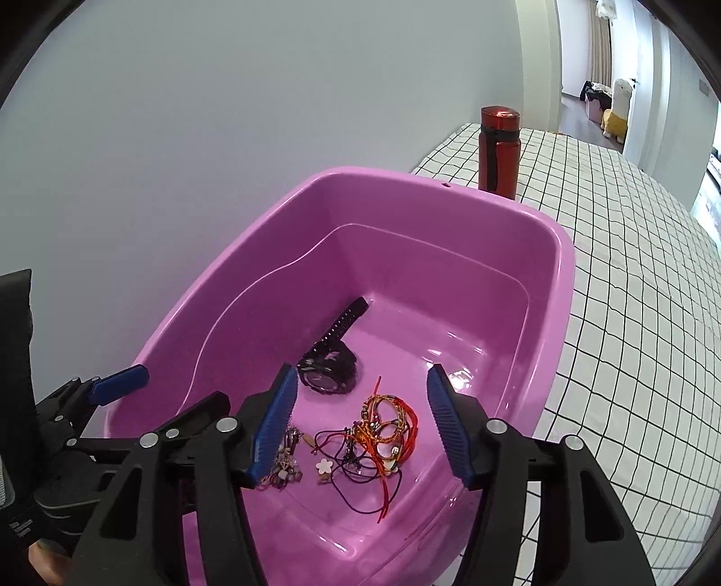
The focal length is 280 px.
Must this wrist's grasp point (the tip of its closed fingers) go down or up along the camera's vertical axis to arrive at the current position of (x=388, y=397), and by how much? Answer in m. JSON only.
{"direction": "down", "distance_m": 0.063}

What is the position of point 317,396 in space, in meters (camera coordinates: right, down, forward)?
(-0.054, 0.108, 0.321)

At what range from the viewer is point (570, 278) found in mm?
132

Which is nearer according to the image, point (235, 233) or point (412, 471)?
point (412, 471)

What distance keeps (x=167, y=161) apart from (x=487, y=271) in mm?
331

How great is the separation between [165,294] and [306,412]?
8.58 inches

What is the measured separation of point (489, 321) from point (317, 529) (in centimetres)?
29.7

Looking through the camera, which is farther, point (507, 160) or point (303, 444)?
point (507, 160)

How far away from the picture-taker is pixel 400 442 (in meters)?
0.267

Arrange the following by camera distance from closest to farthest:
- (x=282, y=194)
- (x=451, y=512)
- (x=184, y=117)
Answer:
(x=451, y=512), (x=184, y=117), (x=282, y=194)

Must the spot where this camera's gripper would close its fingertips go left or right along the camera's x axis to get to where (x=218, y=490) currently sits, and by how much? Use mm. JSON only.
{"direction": "left", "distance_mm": 36}

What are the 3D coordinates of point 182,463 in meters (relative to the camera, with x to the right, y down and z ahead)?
(-0.056, 0.049, 0.063)

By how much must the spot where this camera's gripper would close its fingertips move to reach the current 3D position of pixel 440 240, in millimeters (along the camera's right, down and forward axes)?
(71, -99, 114)

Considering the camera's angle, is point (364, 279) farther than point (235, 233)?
Yes

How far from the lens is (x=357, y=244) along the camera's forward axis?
31.1 cm

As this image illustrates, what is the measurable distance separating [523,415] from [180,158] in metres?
0.344

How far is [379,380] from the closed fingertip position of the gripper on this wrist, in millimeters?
193

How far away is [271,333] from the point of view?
0.941 ft

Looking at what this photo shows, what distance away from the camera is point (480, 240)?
21.3 cm

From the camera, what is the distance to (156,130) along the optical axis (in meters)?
0.170

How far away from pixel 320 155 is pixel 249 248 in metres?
0.213

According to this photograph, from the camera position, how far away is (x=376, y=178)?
23.5cm

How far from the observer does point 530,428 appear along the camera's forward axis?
0.321 feet

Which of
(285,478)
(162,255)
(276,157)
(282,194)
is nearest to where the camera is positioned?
(162,255)

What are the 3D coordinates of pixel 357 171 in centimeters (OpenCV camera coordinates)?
(-0.4, -13.2, 24.5)

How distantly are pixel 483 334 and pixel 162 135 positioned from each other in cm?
40.6

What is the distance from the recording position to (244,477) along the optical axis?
0.202 feet
